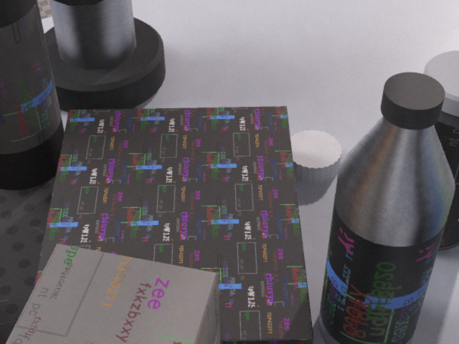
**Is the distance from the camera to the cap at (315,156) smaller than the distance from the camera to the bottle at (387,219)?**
No.

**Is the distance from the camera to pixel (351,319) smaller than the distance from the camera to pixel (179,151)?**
Yes.

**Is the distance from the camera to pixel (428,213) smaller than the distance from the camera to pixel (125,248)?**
Yes.

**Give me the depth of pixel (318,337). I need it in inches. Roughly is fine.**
20 inches.

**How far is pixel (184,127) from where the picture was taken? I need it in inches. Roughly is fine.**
23 inches.

